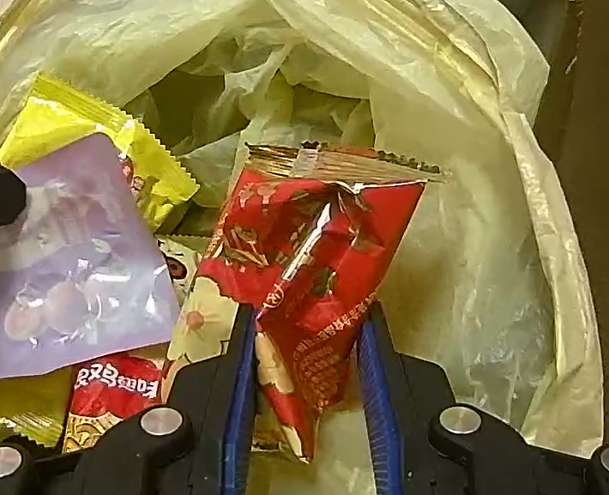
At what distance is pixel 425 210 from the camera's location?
0.130 metres

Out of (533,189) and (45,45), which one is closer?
(533,189)

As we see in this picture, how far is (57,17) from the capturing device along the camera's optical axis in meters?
0.184

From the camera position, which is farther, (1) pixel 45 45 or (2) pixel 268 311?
(1) pixel 45 45

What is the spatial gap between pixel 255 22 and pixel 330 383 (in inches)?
5.07

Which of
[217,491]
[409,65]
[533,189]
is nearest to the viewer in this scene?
[217,491]

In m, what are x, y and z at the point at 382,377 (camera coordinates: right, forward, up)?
(0.014, 0.094, -0.024)

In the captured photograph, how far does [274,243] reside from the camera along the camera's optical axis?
0.392ft

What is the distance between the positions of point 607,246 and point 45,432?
0.161 meters

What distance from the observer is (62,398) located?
0.467 feet

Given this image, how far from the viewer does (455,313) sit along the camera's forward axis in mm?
114

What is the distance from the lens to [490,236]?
11.7 cm

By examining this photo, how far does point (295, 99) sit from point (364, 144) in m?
0.035

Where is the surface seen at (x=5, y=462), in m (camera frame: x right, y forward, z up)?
(-0.044, 0.066, -0.034)

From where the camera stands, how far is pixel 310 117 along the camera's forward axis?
187mm

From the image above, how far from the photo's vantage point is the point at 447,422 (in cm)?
7.9

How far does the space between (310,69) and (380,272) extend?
0.093 meters

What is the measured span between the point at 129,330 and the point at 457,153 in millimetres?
103

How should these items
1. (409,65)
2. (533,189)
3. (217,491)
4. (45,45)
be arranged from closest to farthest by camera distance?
(217,491)
(533,189)
(409,65)
(45,45)

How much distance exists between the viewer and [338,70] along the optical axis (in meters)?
0.163

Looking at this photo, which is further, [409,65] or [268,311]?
[409,65]

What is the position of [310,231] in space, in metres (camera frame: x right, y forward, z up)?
(0.001, 0.111, 0.003)
